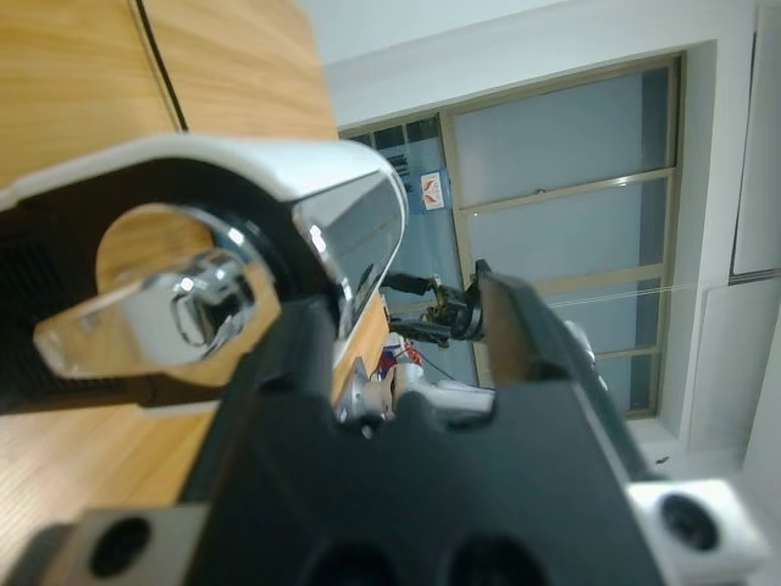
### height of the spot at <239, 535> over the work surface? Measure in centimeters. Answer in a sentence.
It's 22.4 cm up.

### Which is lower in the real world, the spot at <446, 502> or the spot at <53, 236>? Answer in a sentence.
It's the spot at <53, 236>.

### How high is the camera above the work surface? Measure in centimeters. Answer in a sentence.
The camera is at 25.4 cm.

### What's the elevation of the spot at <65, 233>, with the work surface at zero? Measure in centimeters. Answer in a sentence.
It's 11.9 cm up.

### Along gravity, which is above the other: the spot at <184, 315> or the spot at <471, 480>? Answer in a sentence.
It's the spot at <471, 480>.

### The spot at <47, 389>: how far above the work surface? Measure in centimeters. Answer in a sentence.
It's 5.9 cm up.

